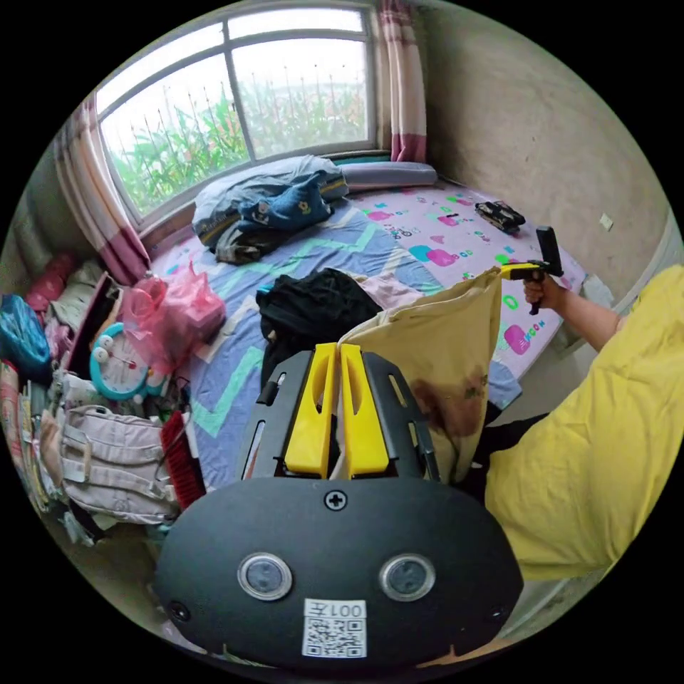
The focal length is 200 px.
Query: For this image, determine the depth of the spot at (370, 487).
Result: 50 millimeters
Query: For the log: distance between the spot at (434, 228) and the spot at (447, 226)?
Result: 116 millimeters
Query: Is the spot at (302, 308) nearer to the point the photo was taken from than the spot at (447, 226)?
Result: Yes
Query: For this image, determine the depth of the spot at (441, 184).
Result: 1471 millimeters
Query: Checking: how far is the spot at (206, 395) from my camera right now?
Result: 544 millimeters
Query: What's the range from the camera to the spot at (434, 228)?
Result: 1005 millimeters
